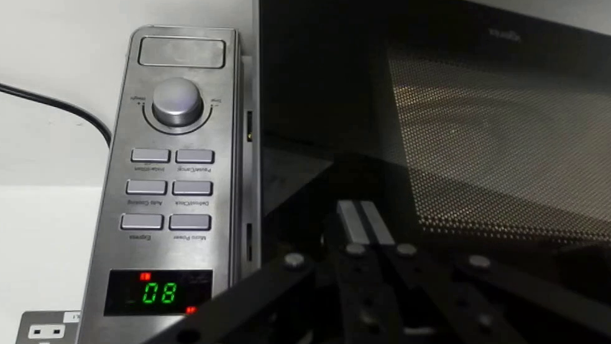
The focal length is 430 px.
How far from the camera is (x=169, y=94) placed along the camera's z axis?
266mm

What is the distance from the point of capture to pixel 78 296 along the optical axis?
496 mm

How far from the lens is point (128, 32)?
12.87 inches

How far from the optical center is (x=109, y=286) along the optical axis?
217 mm

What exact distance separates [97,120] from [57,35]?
0.378ft

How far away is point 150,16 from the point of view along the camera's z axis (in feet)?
1.035

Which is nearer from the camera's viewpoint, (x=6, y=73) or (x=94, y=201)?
(x=6, y=73)

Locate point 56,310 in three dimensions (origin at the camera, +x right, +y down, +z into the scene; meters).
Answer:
(-0.298, 0.165, 0.485)

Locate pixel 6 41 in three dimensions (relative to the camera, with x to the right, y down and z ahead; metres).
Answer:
(-0.239, -0.104, 0.325)

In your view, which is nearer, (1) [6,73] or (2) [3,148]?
(1) [6,73]

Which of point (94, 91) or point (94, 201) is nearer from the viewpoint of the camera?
point (94, 91)

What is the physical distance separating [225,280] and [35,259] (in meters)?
0.407

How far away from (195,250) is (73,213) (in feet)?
1.281

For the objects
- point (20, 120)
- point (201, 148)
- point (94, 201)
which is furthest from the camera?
point (94, 201)

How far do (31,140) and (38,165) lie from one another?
0.193 ft

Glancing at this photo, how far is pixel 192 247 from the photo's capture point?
0.234 metres

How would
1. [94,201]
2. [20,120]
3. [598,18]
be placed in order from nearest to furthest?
[598,18], [20,120], [94,201]

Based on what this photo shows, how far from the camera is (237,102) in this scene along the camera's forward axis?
284 mm

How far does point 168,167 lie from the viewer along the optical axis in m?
0.255

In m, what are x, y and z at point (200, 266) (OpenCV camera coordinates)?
(-0.058, 0.052, 0.230)

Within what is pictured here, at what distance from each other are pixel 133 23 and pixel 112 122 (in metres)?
0.143

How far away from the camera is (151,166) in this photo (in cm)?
25.3

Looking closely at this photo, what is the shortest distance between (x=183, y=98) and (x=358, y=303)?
206 mm
